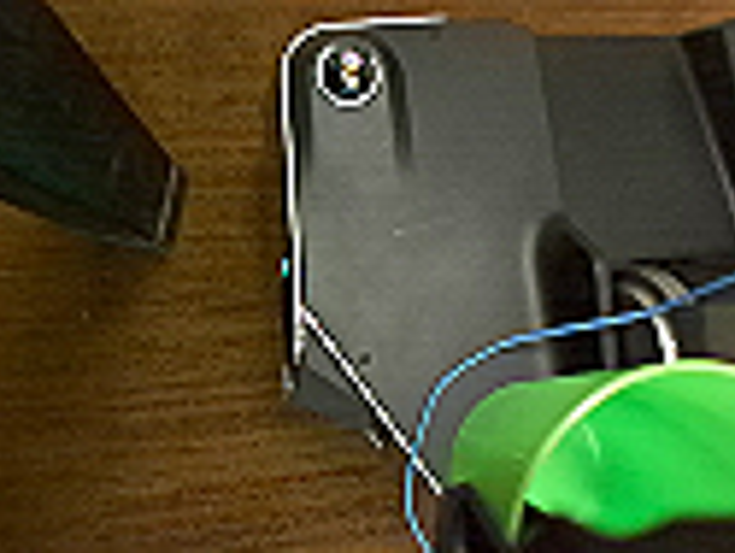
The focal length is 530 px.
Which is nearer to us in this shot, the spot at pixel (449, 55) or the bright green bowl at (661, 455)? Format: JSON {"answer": "bright green bowl at (661, 455)"}
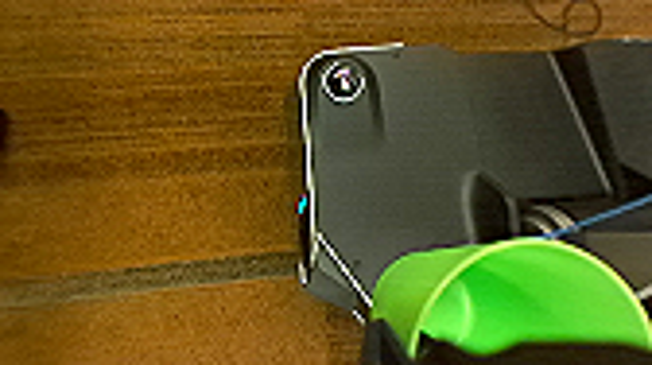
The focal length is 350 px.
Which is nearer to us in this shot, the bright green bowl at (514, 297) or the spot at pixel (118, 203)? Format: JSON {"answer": "bright green bowl at (514, 297)"}
